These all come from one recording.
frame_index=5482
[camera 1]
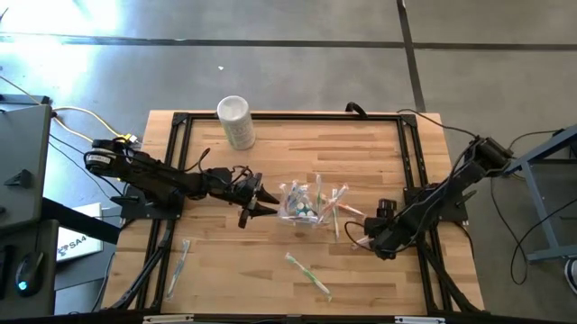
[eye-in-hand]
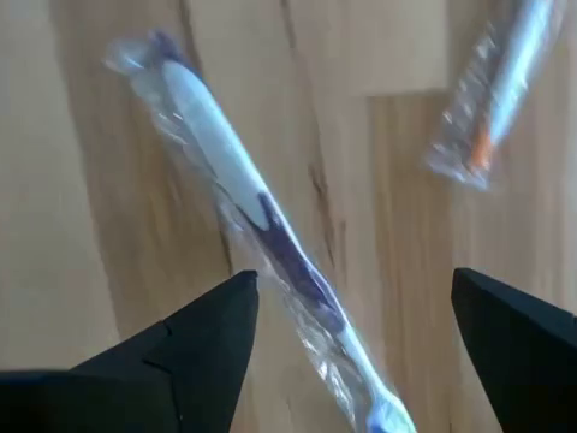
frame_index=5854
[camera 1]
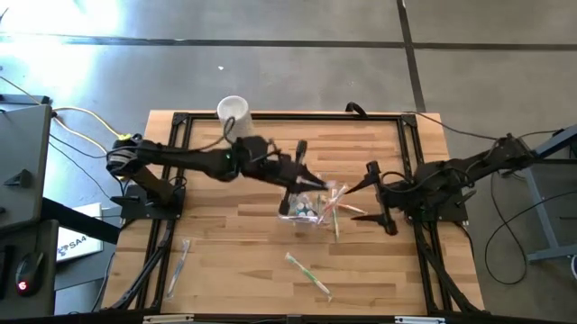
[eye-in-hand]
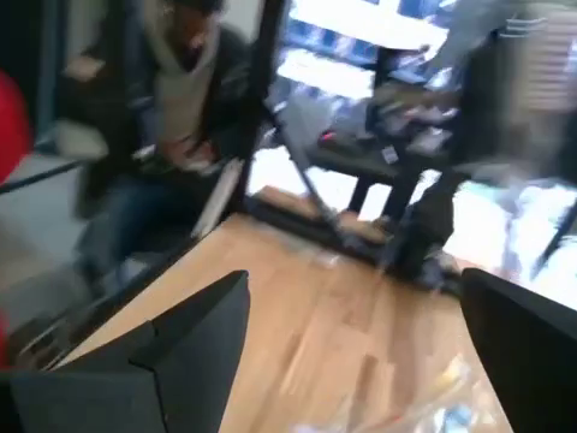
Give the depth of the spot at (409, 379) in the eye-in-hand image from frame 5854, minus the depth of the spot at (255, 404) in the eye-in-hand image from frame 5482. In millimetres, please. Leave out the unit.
358
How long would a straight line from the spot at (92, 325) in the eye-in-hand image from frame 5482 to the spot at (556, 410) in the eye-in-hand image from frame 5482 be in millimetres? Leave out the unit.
140
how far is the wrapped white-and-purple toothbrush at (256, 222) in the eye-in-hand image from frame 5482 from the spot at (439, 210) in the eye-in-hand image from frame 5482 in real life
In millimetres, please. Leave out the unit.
71
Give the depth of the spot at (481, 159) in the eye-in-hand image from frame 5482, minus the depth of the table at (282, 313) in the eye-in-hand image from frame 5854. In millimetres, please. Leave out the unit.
-428
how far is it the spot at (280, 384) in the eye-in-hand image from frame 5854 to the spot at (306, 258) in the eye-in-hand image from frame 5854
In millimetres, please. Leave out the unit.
271
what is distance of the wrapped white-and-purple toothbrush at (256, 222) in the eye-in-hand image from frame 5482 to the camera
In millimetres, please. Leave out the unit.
141
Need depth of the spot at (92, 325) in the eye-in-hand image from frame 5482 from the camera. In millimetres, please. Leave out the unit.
143
